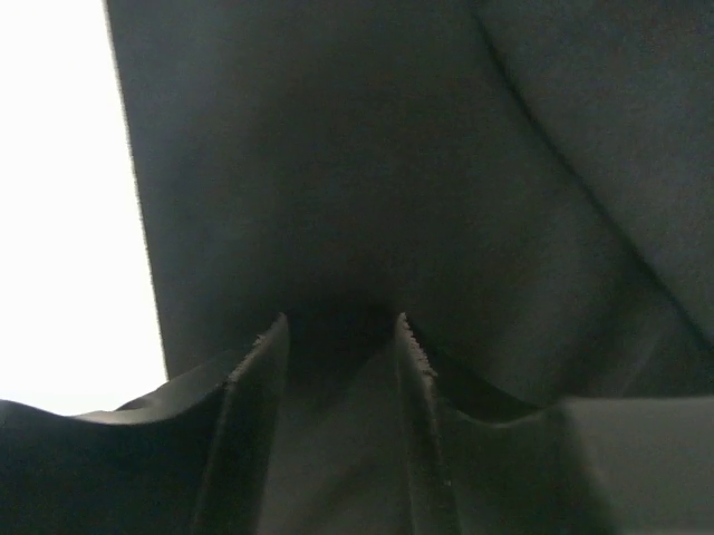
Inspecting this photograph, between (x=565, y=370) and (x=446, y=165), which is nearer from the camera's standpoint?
(x=446, y=165)

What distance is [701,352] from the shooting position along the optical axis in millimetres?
159

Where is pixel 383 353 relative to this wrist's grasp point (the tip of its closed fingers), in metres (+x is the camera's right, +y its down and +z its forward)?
(0.015, 0.013, 0.009)

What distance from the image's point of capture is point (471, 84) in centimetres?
13.3

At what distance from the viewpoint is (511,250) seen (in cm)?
15.1

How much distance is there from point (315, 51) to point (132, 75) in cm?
5.3

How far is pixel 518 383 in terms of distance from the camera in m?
0.161

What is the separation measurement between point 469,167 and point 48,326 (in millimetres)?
151

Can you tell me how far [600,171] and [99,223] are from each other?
6.31 inches

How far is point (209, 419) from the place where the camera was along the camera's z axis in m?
0.068

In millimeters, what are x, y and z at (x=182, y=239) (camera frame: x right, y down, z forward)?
(-56, -11, 141)

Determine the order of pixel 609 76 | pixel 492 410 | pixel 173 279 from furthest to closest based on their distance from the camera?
pixel 173 279 > pixel 609 76 > pixel 492 410

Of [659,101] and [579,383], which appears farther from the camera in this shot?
[579,383]

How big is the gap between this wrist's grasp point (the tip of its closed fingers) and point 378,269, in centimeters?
2.2

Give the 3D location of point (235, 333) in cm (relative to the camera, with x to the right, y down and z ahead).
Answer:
(-4.2, 2.2, 15.2)

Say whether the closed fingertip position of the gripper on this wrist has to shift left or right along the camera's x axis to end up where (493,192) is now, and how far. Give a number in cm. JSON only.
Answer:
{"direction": "right", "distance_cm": 5.1}

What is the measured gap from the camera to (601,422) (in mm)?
32

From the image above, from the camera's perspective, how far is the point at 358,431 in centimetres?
16.8

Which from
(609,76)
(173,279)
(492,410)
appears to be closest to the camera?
(492,410)

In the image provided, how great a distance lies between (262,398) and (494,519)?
0.207 ft

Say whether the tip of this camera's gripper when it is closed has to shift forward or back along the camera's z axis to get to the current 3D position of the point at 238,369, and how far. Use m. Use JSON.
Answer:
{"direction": "back", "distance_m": 0.055}

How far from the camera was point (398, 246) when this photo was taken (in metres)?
0.148

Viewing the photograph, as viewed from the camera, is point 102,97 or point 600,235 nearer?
point 102,97

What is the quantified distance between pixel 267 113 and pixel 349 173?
0.102ft

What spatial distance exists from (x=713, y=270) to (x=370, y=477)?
142 mm

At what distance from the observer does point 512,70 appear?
129 mm

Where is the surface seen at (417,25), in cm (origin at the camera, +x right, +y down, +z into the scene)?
(1.7, -7.0, 12.4)
